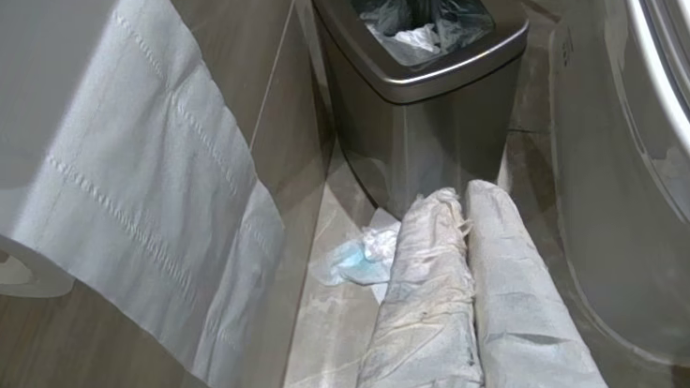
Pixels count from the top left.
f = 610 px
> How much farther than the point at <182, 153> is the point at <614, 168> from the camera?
39.7 centimeters.
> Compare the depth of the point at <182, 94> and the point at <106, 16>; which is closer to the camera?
The point at <106, 16>.
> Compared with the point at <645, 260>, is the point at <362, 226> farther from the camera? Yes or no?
Yes.
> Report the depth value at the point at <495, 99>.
65.1 centimeters.
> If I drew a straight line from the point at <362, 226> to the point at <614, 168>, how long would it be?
36.5 centimeters.
